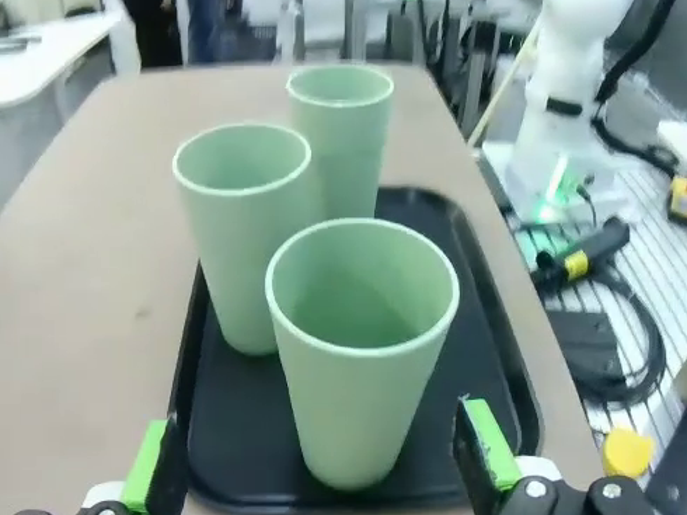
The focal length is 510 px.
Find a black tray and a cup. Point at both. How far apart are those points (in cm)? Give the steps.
Black tray: at (229, 396), depth ≈ 35.6 cm
Cup: at (359, 288), depth ≈ 27.6 cm
Gap in the image plane ≈ 12.2 cm
Depth gap = 35.6 − 27.6 = 8.0 cm
Distance = √(gap in the image plane² + depth gap²) = √(12.2² + 8.0²) = 14.6 cm
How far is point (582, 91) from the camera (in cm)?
61.8
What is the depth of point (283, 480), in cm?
30.6
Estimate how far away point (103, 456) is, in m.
0.316
